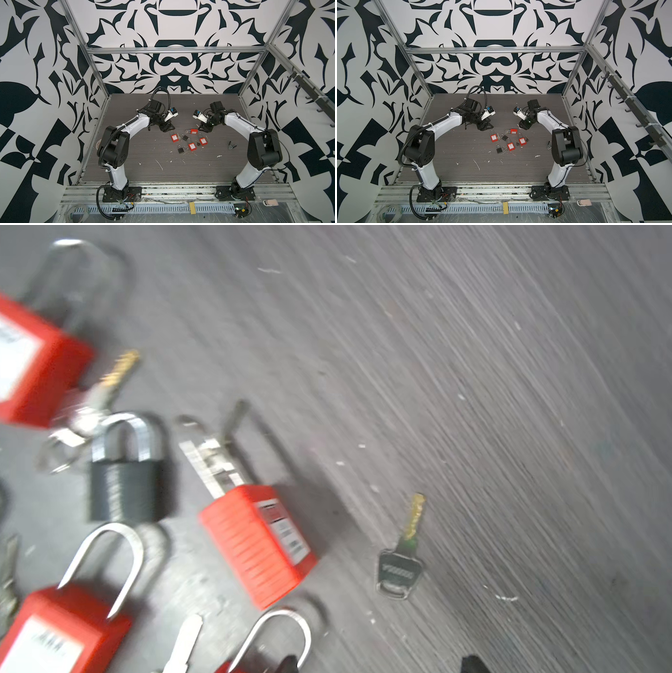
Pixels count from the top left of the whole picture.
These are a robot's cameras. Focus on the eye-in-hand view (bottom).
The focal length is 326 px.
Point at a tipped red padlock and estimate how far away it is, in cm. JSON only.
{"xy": [261, 544], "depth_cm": 13.2}
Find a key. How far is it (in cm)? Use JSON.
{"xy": [400, 561], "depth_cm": 17.2}
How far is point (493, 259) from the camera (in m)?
0.175
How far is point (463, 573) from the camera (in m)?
0.173
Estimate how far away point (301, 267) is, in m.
0.172
